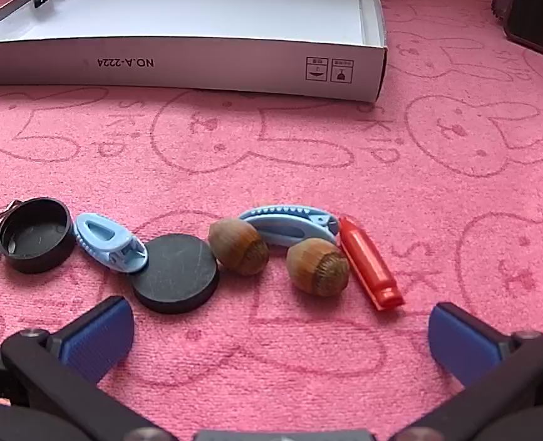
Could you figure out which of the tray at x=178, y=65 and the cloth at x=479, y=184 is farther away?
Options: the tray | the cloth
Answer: the tray
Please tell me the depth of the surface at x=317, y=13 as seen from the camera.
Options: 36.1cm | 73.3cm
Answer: 36.1cm
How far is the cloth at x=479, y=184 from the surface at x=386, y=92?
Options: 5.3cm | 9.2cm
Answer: 9.2cm
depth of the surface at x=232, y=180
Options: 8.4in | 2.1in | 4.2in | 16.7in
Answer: 8.4in
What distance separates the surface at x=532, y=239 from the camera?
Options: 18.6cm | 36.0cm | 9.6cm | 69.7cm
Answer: 18.6cm
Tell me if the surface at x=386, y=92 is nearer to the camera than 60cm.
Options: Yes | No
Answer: Yes
